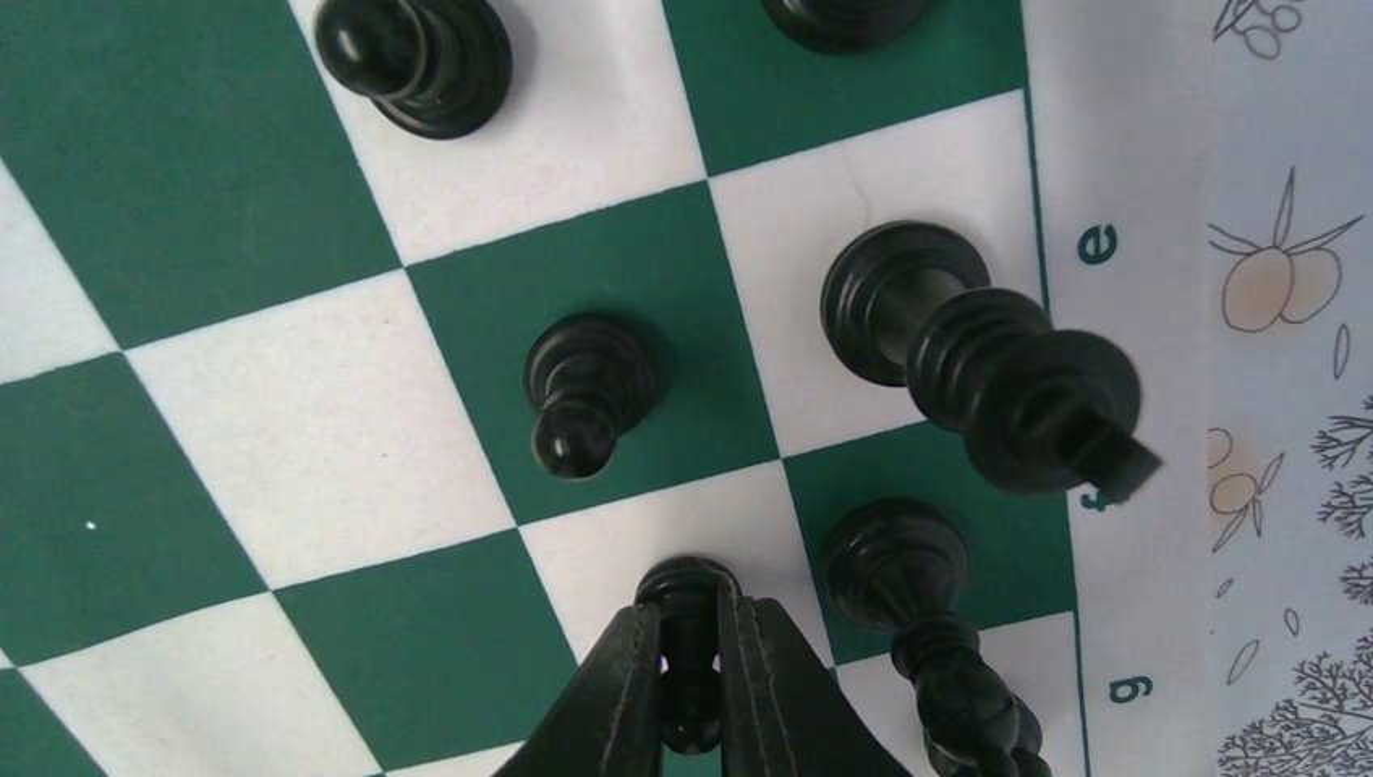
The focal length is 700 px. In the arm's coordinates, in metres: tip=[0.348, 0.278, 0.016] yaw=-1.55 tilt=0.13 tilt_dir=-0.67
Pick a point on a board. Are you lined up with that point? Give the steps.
Board: at (311, 583)
Going straight down, the gripper lands at: (703, 641)
Error right in the image ≈ -0.054 m
Error up in the image ≈ 0.007 m
Image right, in the arm's axes = (cos(yaw), sin(yaw)) = (cos(-1.55), sin(-1.55)) = (0.021, -1.000)
Image up, in the arm's axes = (-sin(yaw), cos(yaw)) = (1.000, 0.021)
Move = error right × image right + error up × image up = -0.054 × (0.021, -1.000) + 0.007 × (1.000, 0.021) = (0.006, 0.054) m
New position = tip + move = (0.348, 0.278) + (0.006, 0.054) = (0.354, 0.332) m
Distance to move = √(0.006² + 0.054²) = 0.054 m
Lined up (within 0.02 m)? 0.054 ≥ 0.02, so no
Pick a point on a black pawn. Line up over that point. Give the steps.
Black pawn: at (416, 52)
Going straight down, the gripper lands at: (703, 641)
Error right in the image ≈ -0.024 m
Error up in the image ≈ 0.072 m
Image right, in the arm's axes = (cos(yaw), sin(yaw)) = (cos(-1.55), sin(-1.55)) = (0.021, -1.000)
Image up, in the arm's axes = (-sin(yaw), cos(yaw)) = (1.000, 0.021)
Move = error right × image right + error up × image up = -0.024 × (0.021, -1.000) + 0.072 × (1.000, 0.021) = (0.071, 0.026) m
New position = tip + move = (0.348, 0.278) + (0.071, 0.026) = (0.419, 0.304) m
Distance to move = √(0.071² + 0.026²) = 0.076 m
Lined up before moving (within 0.02 m)? 0.076 ≥ 0.02, so no
